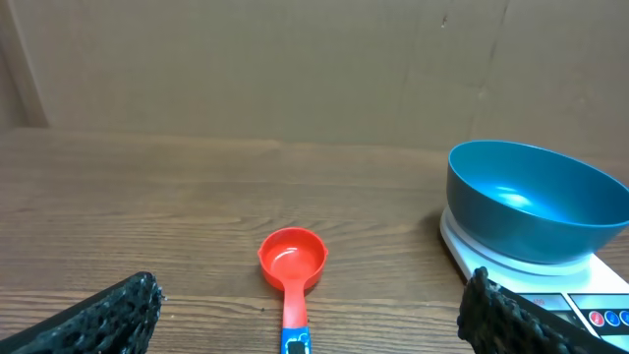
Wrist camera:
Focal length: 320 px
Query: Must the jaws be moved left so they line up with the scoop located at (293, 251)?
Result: Yes
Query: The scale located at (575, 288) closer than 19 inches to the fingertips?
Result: Yes
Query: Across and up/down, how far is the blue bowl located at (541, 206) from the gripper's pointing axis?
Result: You'd move 10.6 inches right and 5.0 inches down.
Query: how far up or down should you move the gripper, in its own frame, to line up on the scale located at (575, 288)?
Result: The up/down offset of the scale located at (575, 288) from the tool axis, in the tool frame, is 6.0 inches down.
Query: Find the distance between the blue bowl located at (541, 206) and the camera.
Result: Looks like 14.9 inches.
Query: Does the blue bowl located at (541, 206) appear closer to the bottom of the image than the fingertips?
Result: No.
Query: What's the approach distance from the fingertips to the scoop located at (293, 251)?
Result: I'd say 7.6 inches.
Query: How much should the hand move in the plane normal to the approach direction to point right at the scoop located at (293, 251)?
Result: It's 0.9 inches left and 5.5 inches down in the gripper's frame.
